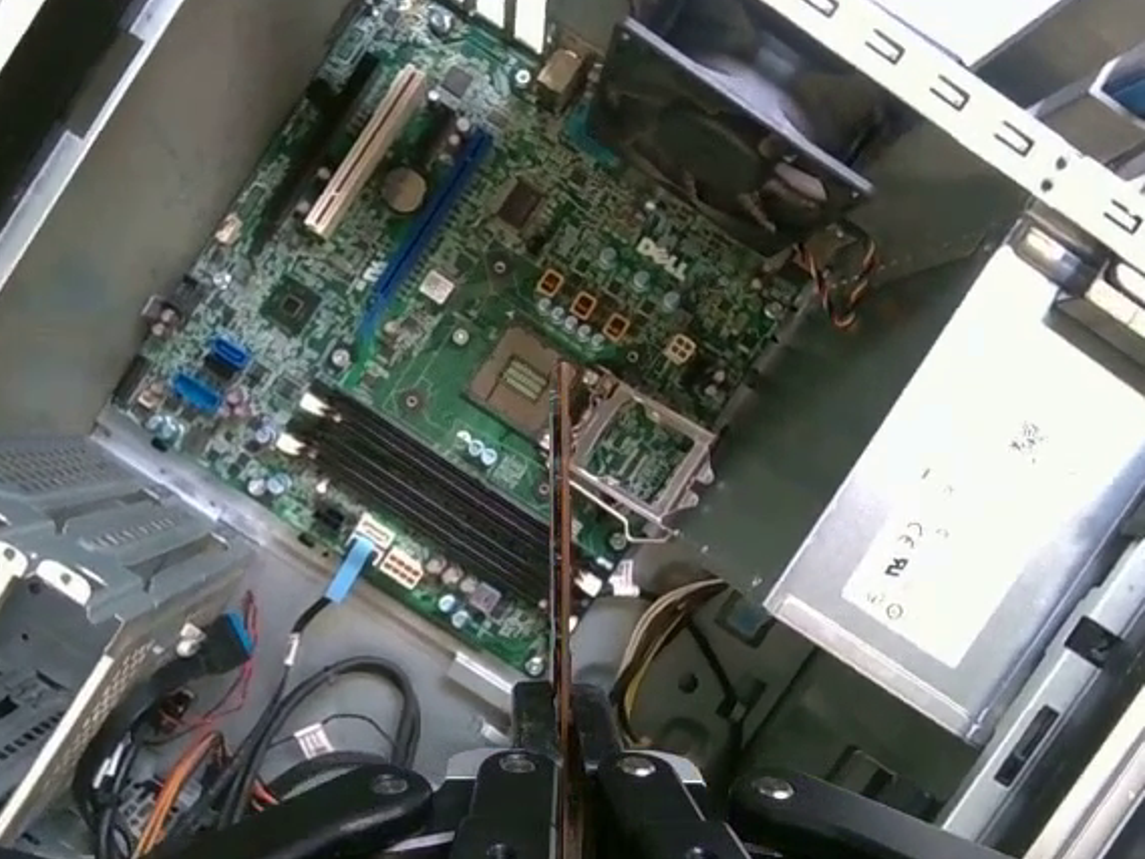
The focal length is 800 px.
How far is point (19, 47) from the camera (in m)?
0.207
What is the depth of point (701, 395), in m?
0.375
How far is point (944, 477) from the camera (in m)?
0.238
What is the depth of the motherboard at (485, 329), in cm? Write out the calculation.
Real span: about 24.9 cm
Endpoints: (256, 169), (703, 482)
Span in pixels = sqrt((703 - 256)^2 + (482 - 169)^2) = 546 px
Depth = focal length * real span / span in pixels = 800 * 24.9 / 546 = 36.5 cm
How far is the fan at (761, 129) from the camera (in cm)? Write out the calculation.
Real span: about 8.9 cm
Endpoints: (618, 27), (860, 200)
Span in pixels = sqrt((860 - 618)^2 + (200 - 27)^2) = 297 px
Depth = focal length * real span / span in pixels = 800 * 8.9 / 297 = 24.0 cm
